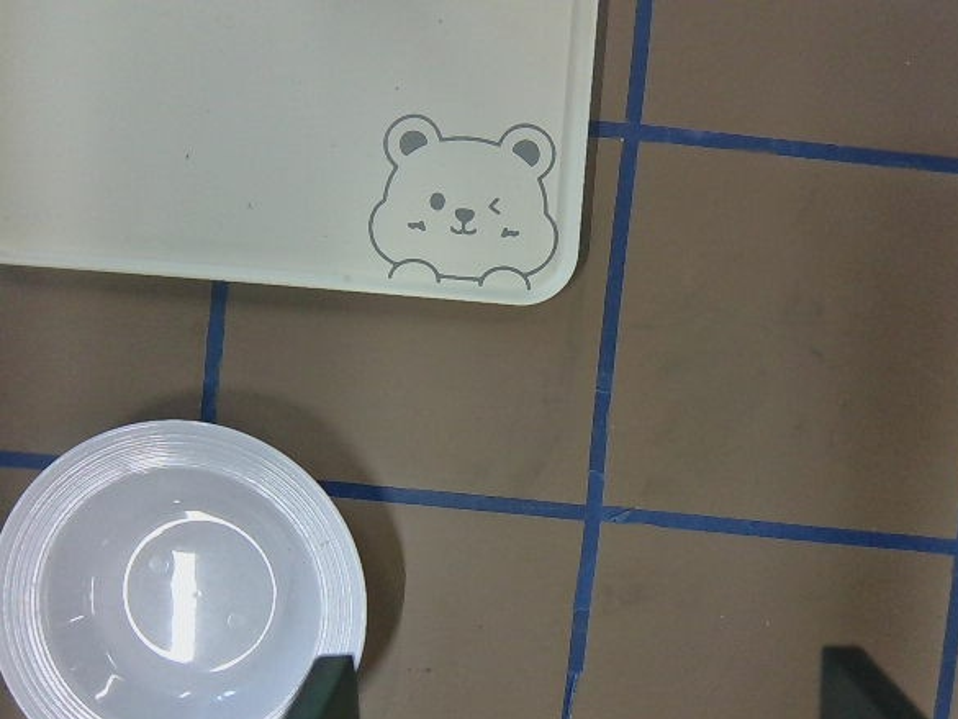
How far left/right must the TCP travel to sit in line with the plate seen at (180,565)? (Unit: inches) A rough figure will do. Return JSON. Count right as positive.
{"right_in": -9}
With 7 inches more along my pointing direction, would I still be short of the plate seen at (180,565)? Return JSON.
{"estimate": true}
